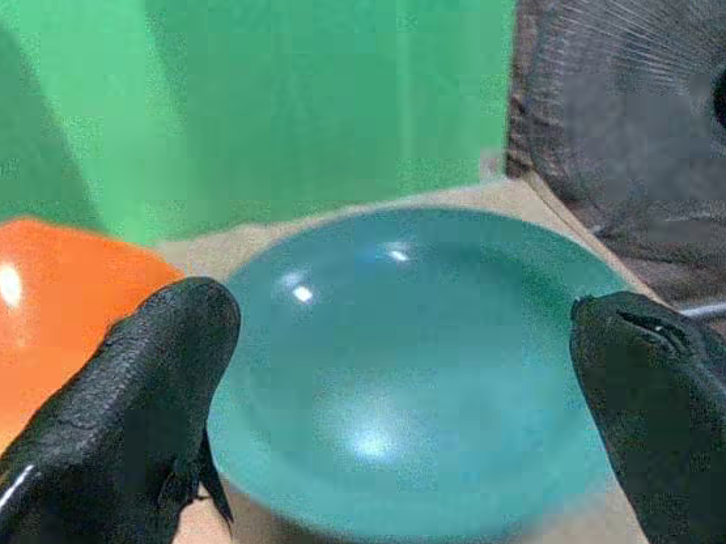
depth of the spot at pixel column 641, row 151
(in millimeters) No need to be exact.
That's 600 mm.

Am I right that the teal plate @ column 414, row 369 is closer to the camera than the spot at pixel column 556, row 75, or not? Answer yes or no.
Yes.

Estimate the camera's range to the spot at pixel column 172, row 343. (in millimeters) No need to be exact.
It's roughly 74 mm from the lens.

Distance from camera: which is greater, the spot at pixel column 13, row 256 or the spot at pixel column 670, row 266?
The spot at pixel column 670, row 266.

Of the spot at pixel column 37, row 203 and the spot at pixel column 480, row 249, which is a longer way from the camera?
It would be the spot at pixel column 37, row 203.

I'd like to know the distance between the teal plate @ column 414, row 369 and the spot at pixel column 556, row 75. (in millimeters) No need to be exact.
Straight line: 460 mm.

